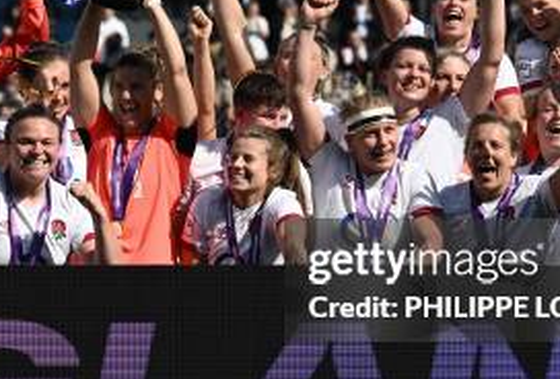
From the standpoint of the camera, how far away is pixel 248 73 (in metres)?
21.5

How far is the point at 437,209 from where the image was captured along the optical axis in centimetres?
1953

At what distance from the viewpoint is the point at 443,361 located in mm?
18581

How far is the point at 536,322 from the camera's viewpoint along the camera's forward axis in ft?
60.7

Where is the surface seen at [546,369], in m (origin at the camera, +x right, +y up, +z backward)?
(0.86, -0.58, -18.57)

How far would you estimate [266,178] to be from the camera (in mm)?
19409

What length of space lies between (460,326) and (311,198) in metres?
1.66

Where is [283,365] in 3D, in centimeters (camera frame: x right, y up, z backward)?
(1, -57, -1860)

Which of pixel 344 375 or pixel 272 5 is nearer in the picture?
pixel 344 375

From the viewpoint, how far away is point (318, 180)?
791 inches

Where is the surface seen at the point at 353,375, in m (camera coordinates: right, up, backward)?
(0.24, -0.60, -18.59)

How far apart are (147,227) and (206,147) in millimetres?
376

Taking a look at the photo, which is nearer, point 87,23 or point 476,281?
point 476,281

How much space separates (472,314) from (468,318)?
19 millimetres

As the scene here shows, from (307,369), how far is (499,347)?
0.62m

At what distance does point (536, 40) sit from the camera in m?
22.8

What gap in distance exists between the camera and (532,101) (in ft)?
72.9

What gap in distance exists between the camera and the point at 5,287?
1857 cm

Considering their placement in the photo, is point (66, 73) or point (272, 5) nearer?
point (66, 73)

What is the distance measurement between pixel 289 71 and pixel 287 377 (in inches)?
99.5

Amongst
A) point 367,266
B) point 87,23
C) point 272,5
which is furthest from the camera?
point 272,5

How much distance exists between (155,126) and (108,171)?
33 cm

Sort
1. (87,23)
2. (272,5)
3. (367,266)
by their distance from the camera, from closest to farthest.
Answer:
(367,266), (87,23), (272,5)
